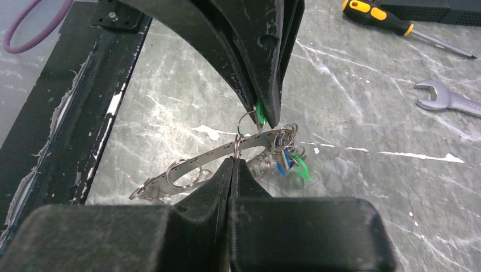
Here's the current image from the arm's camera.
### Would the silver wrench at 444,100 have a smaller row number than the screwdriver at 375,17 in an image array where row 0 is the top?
no

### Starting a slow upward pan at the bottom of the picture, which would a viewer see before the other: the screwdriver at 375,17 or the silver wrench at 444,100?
the silver wrench

